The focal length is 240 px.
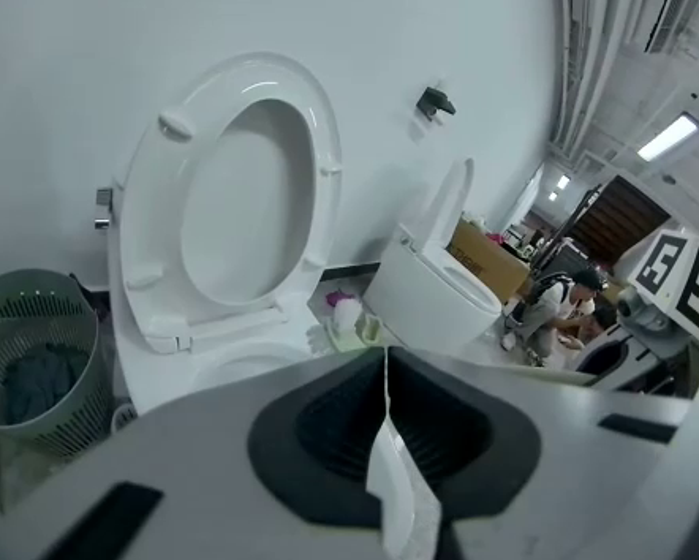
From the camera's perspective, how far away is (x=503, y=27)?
0.66 m

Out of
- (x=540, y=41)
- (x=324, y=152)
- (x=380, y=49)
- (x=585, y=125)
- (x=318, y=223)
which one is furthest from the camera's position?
(x=585, y=125)

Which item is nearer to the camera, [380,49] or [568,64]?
[380,49]

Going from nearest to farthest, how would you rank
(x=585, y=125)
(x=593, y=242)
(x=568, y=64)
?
(x=568, y=64) < (x=585, y=125) < (x=593, y=242)

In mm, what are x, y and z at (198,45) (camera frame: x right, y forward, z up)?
(-353, 325, 478)

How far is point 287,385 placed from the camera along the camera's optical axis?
8.4cm

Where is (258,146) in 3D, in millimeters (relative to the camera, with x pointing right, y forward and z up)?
(-150, 332, 204)

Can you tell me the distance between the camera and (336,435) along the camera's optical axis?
0.08 metres

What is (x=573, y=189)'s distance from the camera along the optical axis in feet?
11.51

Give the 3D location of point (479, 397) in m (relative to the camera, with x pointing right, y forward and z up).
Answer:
(0.039, 0.067, -0.039)

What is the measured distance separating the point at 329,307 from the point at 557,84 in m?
3.38

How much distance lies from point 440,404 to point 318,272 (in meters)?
0.45

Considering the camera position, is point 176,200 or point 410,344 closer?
point 176,200

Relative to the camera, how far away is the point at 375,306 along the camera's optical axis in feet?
4.42

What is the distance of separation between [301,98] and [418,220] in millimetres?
1447

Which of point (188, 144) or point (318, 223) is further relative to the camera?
point (318, 223)

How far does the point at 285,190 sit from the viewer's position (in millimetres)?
402

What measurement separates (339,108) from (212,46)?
423 mm

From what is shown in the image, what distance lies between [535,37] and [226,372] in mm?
2413

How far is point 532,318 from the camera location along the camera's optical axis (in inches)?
67.30

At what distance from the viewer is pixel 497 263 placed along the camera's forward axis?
1.44 m

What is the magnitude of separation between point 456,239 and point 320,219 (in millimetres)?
1427

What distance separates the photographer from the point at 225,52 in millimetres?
369
